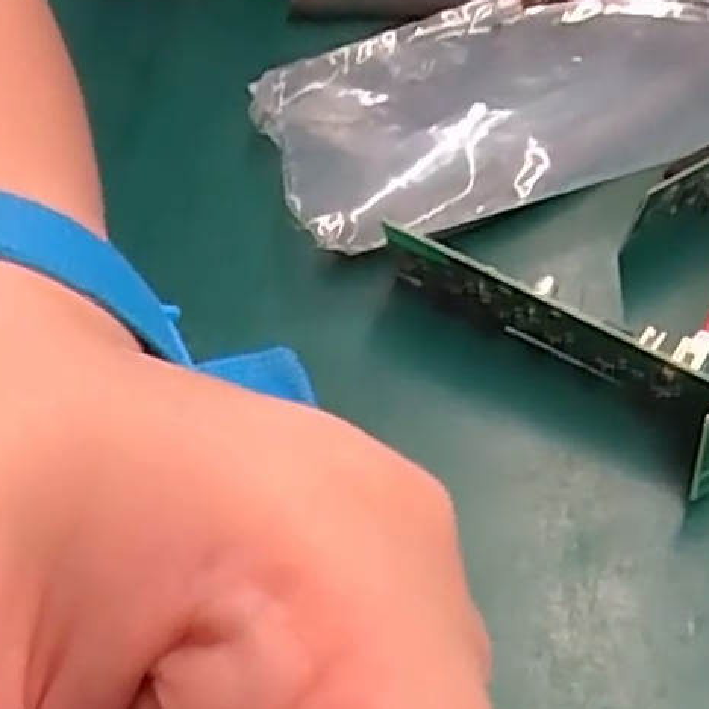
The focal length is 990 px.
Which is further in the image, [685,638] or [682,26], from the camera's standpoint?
[682,26]

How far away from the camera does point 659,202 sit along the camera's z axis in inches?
8.72

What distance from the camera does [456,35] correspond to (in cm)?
27.2

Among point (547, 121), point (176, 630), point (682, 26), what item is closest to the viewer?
point (176, 630)

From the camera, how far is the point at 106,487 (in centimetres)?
7.7

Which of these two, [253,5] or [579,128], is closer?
[579,128]

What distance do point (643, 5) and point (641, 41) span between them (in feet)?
0.040

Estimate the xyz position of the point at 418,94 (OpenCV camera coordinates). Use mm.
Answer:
(17, -67, 262)

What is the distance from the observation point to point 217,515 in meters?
0.072

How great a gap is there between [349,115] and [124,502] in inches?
8.01

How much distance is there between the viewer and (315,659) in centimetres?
6.6

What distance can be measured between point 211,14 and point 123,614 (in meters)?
0.293

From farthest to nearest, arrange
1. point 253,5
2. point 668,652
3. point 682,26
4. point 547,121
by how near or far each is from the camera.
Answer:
point 253,5
point 682,26
point 547,121
point 668,652

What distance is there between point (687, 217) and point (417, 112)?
0.236 feet

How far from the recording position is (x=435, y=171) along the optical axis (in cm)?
23.0

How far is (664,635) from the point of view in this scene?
0.176 m

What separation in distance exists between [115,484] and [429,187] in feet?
0.546

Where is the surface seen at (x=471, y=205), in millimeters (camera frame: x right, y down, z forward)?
(27, -34, 232)

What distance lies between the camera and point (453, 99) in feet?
0.842

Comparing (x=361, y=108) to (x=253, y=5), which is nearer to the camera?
(x=361, y=108)

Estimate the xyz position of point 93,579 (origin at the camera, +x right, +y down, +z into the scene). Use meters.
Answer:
(-0.020, 0.017, 0.075)

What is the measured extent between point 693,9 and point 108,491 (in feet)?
0.785

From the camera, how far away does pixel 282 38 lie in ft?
1.013
